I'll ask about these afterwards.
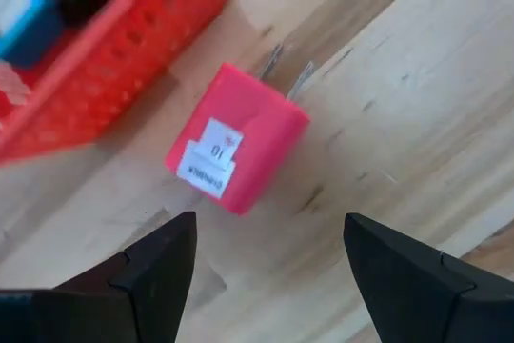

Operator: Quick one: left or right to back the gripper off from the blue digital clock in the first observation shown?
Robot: Right.
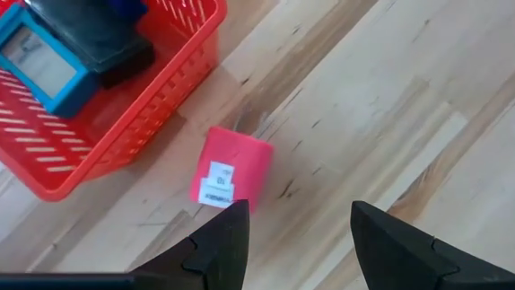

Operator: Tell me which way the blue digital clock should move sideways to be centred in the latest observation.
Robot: Right.
